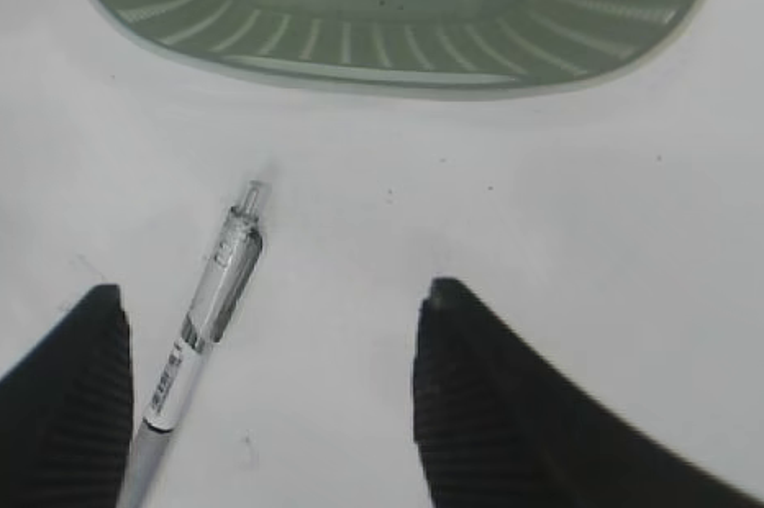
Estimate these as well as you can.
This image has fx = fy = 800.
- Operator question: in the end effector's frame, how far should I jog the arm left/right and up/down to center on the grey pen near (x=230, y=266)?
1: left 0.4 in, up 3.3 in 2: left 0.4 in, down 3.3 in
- 2
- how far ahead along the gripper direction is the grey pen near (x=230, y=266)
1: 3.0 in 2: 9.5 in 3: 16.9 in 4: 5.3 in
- 4
